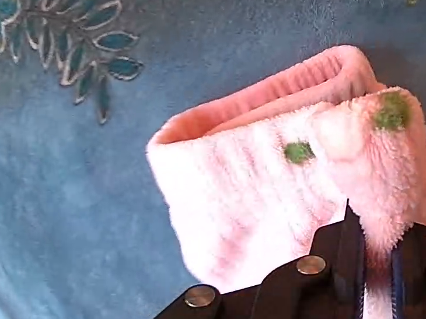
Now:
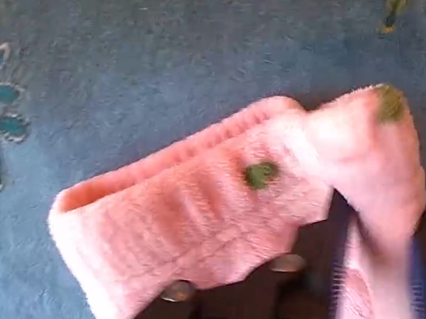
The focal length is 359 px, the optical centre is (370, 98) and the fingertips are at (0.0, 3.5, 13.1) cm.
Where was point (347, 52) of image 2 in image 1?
[387, 16]
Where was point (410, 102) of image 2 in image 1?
[425, 58]
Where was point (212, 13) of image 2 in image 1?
out of view
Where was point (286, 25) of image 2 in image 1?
out of view
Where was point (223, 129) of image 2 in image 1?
[306, 69]
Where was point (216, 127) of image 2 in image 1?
[301, 66]
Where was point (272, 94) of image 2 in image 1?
[338, 44]
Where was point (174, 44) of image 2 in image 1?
[268, 5]
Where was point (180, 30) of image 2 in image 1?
out of view
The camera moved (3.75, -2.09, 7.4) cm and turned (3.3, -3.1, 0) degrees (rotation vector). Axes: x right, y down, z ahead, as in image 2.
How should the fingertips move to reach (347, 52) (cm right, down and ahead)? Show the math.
In image 1: (387, 16)
Lens distortion: small
Without the rotation = (387, 16) rotated by (-3.3, 3.1, 0) degrees = (406, 37)
Shift in x = 406 - 347 = 59 px
Pixels from centre = 406 - 370 = 36 px
Depth = (focal length * move right - pixels from centre * move ahead) / shift = (359 * 3.75 - 36 * 7.4) / 59 = (1346.25 - 266.4) / 59 = 1079.85 / 59 = 18.3 cm
Right of the camera = (x - centre x) * depth / focal length = (347 - 370) * 18.3 / 359 = -1.2 cm
Down from the camera = (y - centre y) * depth / focal length = (52 - 98) * 18.3 / 359 = -2.3 cm
Offset = (right, down, depth) - fingertips = (-1.2, -2.3, 18.3) - (0.0, 3.5, 13.1) = (-1.2, -5.8, 5.2) cm
Between the fingers? no
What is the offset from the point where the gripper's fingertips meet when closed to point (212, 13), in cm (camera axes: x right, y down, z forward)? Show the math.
In image 1: out of view, so can't triangulate
Depth by eye ≈ 15.2 cm
Right of the camera ≈ -7.4 cm
Down from the camera ≈ -4.0 cm
Offset = (right, down, depth) - fingertips = (-7.4, -4.0, 15.2) - (0.0, 3.5, 13.1) = (-7.4, -7.5, 2.1) cm
Between the fingers? no
